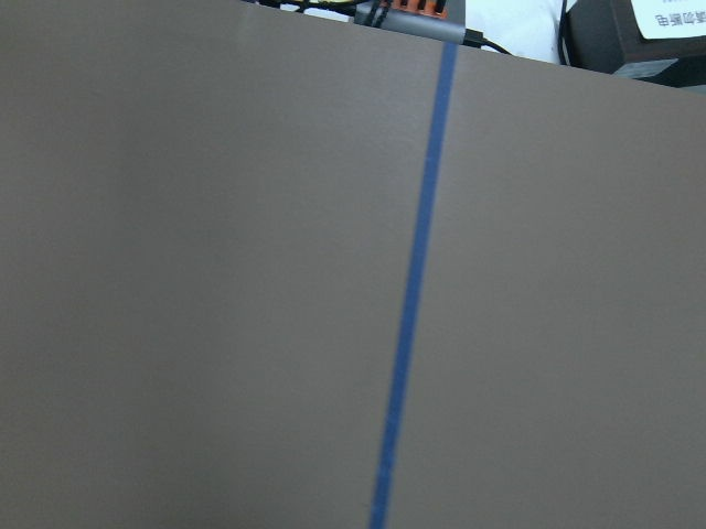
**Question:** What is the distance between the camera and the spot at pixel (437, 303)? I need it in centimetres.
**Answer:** About 32.6cm.

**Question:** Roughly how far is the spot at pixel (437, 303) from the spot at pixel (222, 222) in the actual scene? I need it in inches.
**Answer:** About 5.7in.

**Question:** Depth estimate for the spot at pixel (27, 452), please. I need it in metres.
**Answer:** About 0.280m.

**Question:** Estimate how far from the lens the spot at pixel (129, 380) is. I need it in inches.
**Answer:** About 11.5in.

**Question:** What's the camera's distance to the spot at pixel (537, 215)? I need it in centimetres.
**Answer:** About 34.3cm.

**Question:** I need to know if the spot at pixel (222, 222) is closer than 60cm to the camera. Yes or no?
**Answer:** Yes.

